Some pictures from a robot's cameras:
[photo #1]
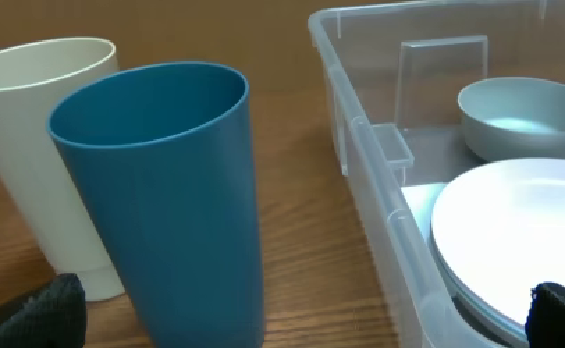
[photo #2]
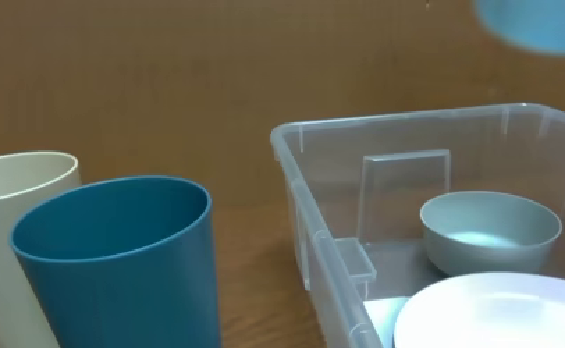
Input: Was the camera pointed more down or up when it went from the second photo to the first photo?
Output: Down
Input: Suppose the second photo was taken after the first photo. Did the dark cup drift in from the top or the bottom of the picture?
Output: The top
